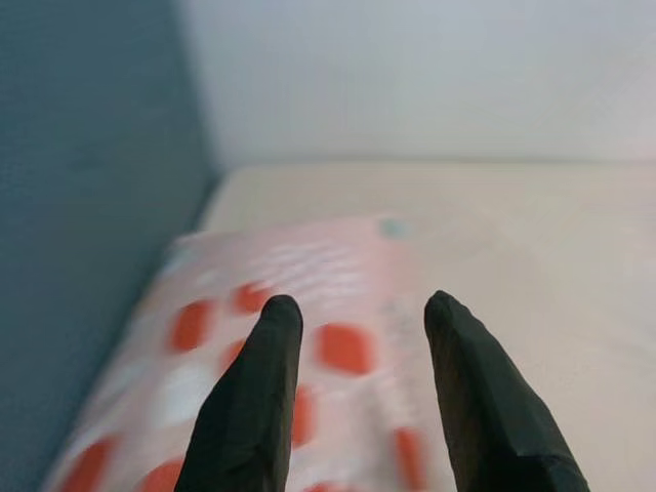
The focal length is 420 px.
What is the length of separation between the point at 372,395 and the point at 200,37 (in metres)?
0.74

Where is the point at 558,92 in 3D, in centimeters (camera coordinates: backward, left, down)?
(-84.6, -46.6, -31.1)

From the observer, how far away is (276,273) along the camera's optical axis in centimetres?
46.7

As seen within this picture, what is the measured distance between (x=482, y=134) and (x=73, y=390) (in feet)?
2.79

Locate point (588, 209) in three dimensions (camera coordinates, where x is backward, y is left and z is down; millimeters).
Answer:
(-813, -507, -69)

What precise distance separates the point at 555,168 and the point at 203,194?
756 millimetres

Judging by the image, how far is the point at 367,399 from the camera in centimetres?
36.6

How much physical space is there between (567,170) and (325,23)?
0.60 metres

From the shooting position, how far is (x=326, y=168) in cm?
89.9

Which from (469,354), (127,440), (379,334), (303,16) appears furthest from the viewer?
(303,16)

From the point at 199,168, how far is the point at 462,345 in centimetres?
78.2

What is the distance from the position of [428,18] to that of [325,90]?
236mm

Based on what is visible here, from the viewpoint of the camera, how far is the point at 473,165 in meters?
0.92

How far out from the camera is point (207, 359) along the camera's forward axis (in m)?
0.38

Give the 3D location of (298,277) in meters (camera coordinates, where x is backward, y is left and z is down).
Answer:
(-0.462, 0.035, 0.036)

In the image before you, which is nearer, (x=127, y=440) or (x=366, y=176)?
(x=127, y=440)

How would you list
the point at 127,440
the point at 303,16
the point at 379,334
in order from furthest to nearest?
the point at 303,16 → the point at 379,334 → the point at 127,440

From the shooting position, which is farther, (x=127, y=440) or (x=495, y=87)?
(x=495, y=87)

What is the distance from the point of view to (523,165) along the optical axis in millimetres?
924

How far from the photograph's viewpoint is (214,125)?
0.87 m

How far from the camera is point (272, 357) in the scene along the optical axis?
7.7 cm

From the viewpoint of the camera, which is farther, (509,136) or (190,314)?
(509,136)

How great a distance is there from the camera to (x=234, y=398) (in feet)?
0.22
